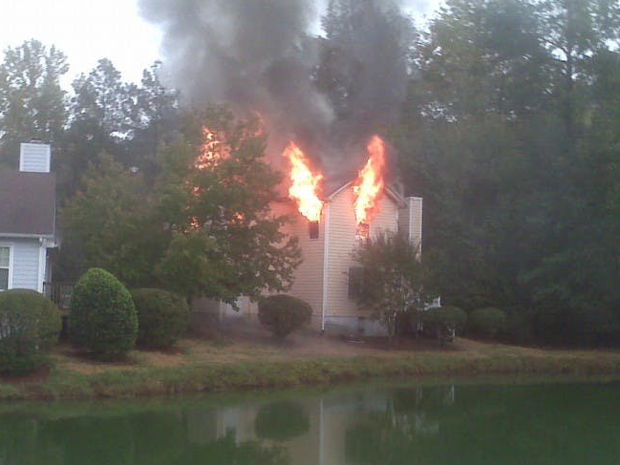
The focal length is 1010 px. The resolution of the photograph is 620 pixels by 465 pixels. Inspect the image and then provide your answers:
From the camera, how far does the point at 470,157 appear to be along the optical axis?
142 feet

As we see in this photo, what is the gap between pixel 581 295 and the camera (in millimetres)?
39853

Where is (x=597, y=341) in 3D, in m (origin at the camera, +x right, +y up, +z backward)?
(12.23, -4.63, -42.79)

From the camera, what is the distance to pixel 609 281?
39.7m

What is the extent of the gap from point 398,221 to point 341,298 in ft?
14.5

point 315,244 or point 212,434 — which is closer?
point 212,434

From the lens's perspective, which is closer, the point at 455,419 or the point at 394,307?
the point at 455,419

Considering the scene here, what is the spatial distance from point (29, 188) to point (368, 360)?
11260mm

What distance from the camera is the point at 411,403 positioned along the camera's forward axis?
2446 centimetres

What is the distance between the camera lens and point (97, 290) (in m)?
25.6

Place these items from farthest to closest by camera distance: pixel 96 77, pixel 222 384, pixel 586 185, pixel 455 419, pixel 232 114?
pixel 96 77
pixel 586 185
pixel 232 114
pixel 222 384
pixel 455 419

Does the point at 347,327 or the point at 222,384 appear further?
the point at 347,327

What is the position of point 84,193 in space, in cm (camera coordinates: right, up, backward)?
(-878, 152, -3947)

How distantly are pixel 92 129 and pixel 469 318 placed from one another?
67.4 ft

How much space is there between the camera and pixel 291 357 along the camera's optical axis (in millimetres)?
29672

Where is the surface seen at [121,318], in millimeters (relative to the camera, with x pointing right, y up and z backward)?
(-4710, -2153, -25306)

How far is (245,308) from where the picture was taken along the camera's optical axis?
36.5m

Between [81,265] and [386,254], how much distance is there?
442 inches

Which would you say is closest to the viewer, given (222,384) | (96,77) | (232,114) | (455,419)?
(455,419)

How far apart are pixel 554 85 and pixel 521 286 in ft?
28.2

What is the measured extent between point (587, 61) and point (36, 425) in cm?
2956

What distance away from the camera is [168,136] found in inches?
1821

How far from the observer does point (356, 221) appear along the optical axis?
1469 inches
